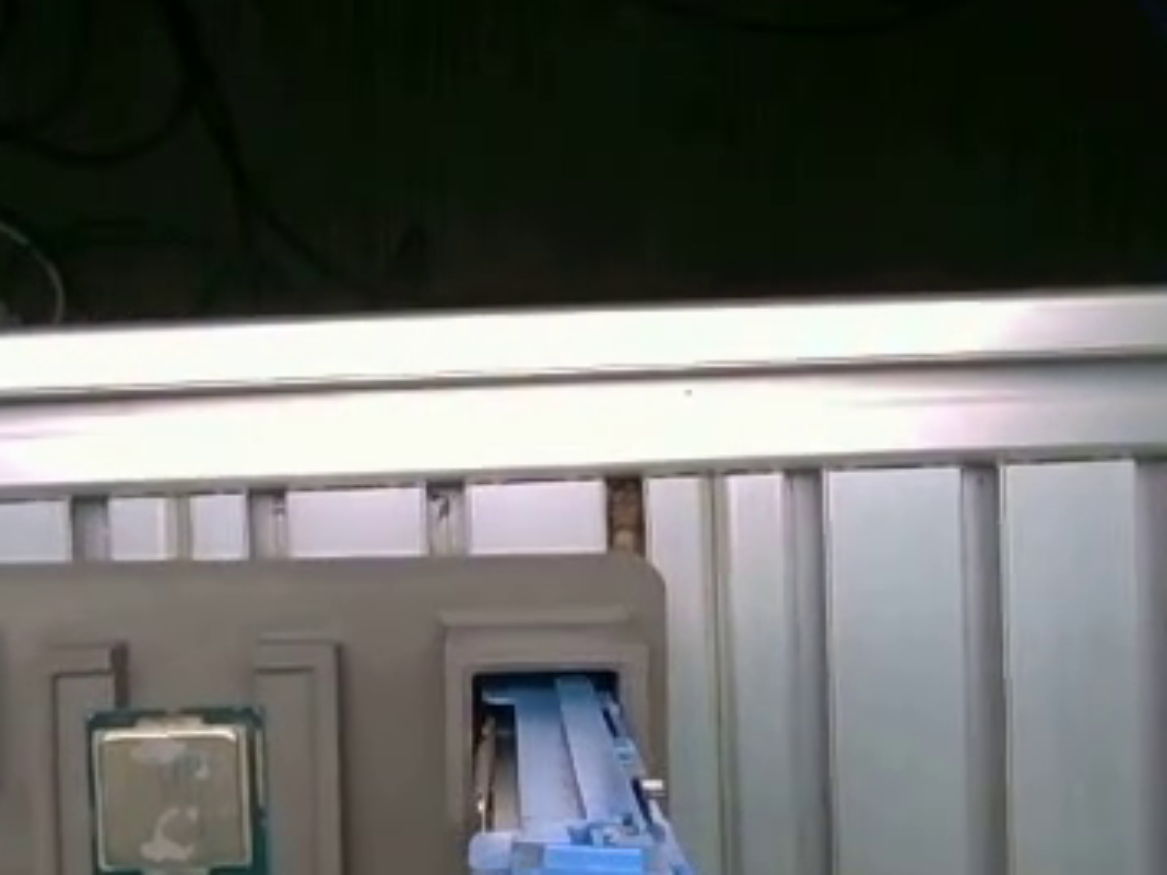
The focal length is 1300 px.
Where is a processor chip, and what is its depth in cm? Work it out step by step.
Pixel: (175, 814)
Endpoints: (94, 800), (255, 795)
Size in the image = sqrt((255 - 94)^2 + (800 - 795)^2) = 161 px
True size: about 3.4 cm
Depth = focal length * true size / size in the image = 1300 * 3.4 / 161 = 27.5 cm
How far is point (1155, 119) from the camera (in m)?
1.13
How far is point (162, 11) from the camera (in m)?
1.12
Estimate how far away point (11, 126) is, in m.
1.13
